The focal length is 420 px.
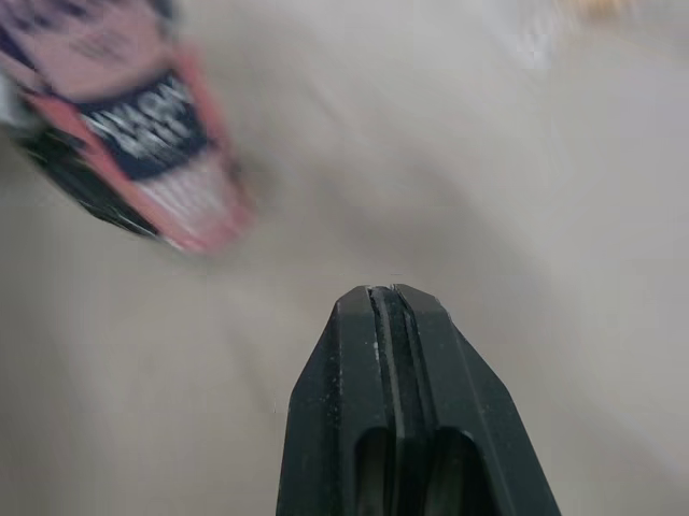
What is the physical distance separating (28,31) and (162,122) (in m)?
0.049

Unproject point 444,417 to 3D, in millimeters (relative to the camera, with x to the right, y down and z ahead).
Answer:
(13, 22, 57)

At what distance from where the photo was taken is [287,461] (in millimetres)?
56

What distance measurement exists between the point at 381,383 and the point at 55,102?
157 millimetres

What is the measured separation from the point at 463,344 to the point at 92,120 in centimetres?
15.7

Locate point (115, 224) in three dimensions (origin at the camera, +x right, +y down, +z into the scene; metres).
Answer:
(-0.124, -0.019, 0.224)

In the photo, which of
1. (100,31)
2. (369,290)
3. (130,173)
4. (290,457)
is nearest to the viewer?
(290,457)

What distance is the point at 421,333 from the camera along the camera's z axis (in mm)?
70

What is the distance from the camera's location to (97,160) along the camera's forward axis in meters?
0.177

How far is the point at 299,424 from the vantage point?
6.0 centimetres

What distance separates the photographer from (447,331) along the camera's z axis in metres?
0.071

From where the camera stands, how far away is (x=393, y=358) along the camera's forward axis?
67 millimetres

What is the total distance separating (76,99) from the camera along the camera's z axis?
0.484 ft

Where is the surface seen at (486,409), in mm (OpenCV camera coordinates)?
(21, 22, 61)

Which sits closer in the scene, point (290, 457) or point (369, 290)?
point (290, 457)

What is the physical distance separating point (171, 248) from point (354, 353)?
0.647ft

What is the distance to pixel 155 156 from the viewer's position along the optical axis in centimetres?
17.8

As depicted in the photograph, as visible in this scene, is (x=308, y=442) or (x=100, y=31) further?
(x=100, y=31)

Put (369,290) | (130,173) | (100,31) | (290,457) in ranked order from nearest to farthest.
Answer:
(290,457), (369,290), (100,31), (130,173)

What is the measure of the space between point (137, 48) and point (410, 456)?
0.513ft

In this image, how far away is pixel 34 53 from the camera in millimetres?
132
